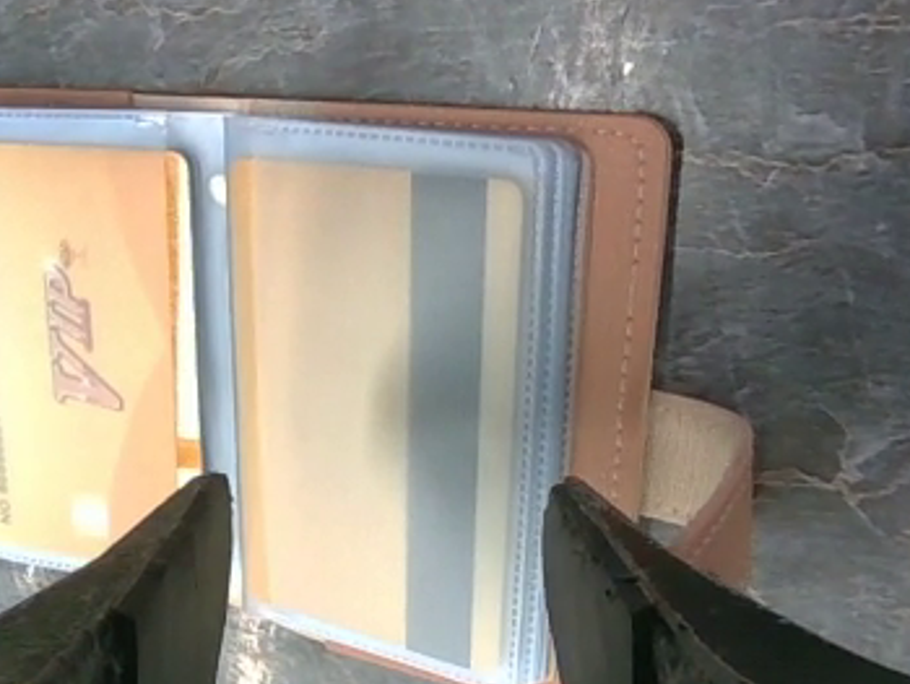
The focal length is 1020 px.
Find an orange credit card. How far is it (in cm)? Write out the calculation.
Position in the image: (66, 248)
Endpoints: (62, 146), (62, 560)
Apparent span = 560 - 146 = 414 px
Real span: about 8.6 cm
Distance from the camera = focal length * real span / apparent span = 1020 * 8.6 / 414 = 21.2 cm
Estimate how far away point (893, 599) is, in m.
0.152
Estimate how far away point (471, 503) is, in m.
0.171
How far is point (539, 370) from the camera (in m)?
0.162
